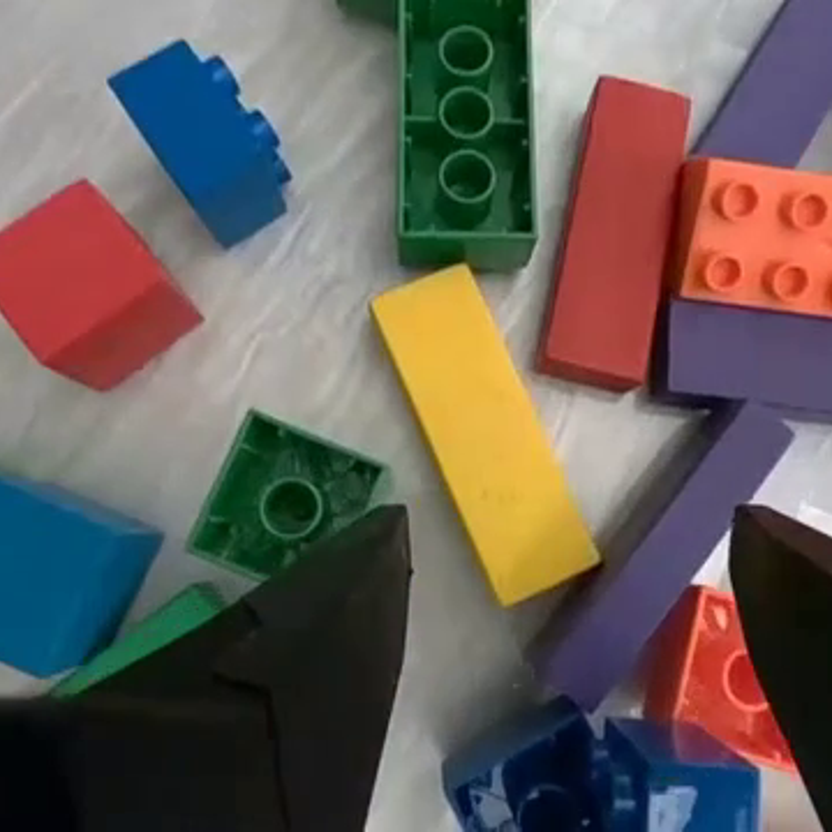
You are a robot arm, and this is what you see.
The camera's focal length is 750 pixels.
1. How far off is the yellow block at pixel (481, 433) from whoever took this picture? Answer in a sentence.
I'd say 0.170 metres.
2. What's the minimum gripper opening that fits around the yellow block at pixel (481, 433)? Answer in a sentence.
I'd estimate 0.026 metres.
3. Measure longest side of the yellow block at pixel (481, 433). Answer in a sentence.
It's about 0.076 metres long.
